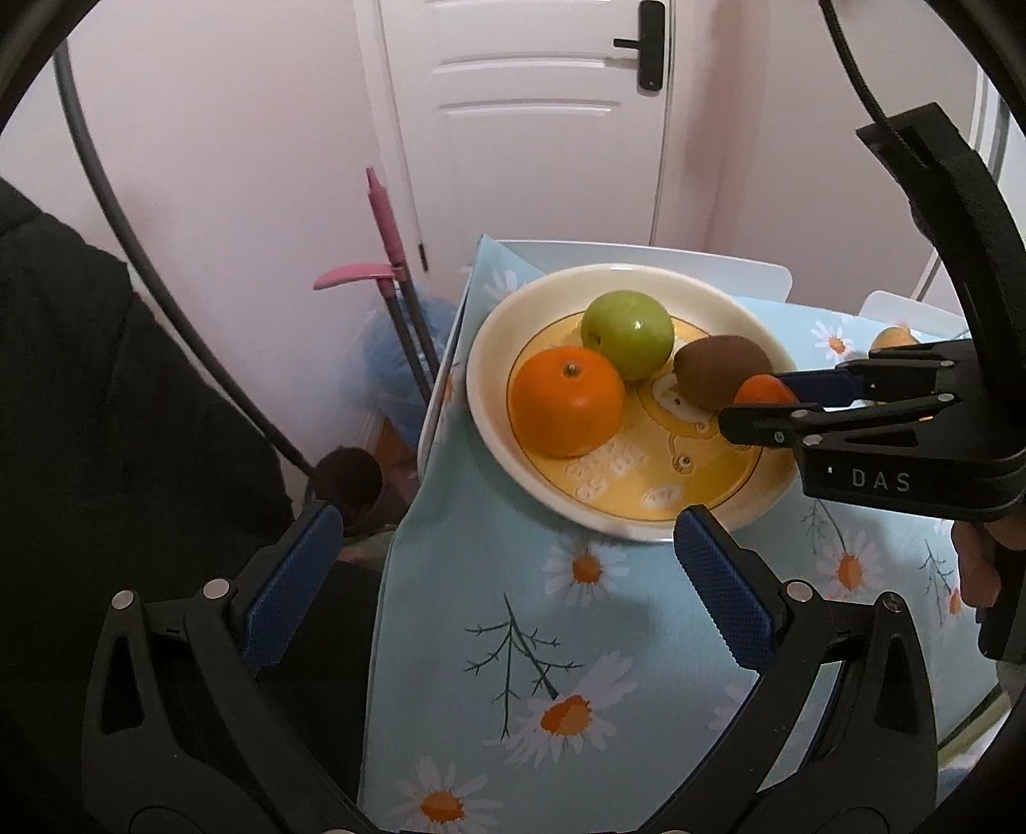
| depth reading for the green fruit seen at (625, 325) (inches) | 7.9 |
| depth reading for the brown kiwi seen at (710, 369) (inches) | 7.8 |
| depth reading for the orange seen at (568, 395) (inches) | 7.0 |
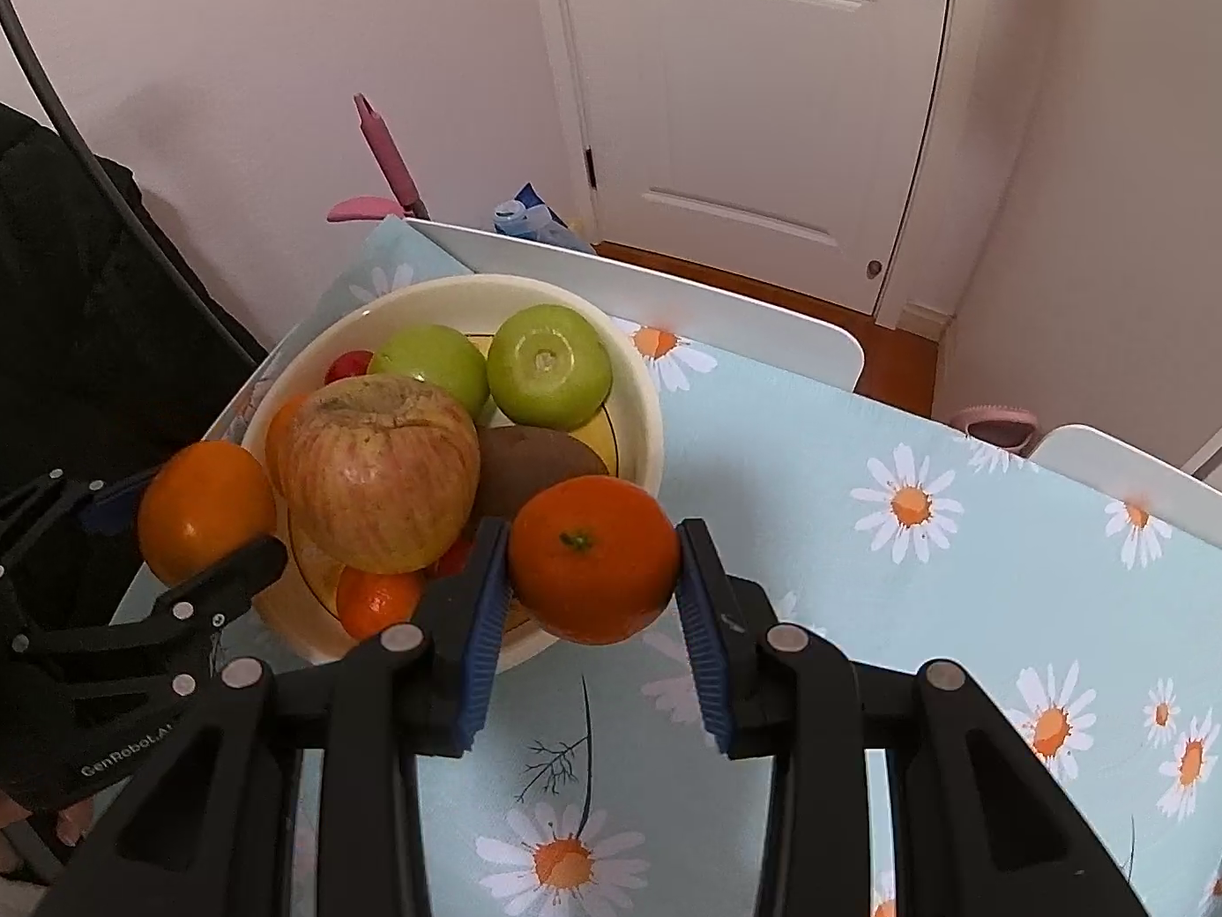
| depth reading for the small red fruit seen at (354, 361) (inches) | 9.8 |
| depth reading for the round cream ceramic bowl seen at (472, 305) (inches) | 10.8 |
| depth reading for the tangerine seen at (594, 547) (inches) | 3.9 |
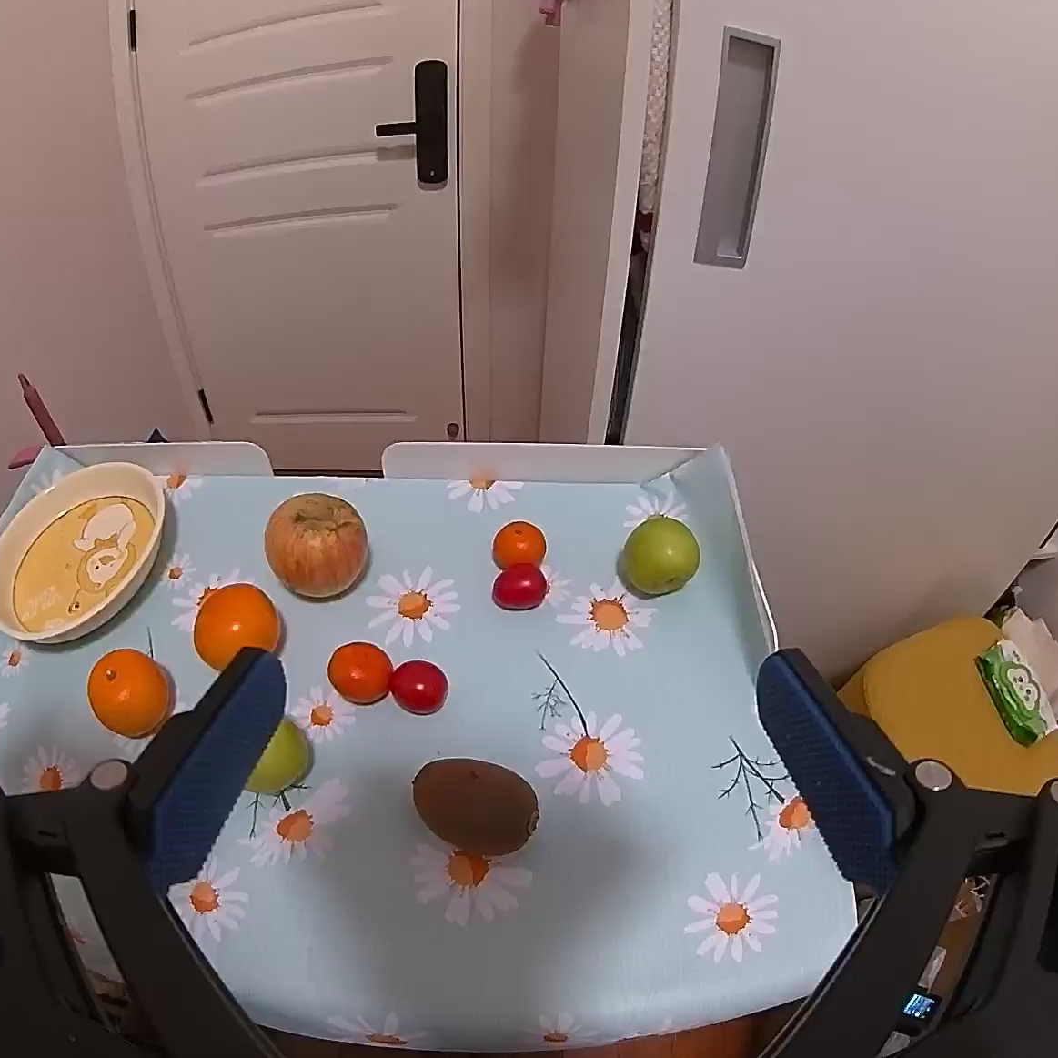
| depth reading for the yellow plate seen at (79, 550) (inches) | 14.9 |
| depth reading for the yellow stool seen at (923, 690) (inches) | 25.3 |
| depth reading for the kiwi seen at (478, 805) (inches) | 9.5 |
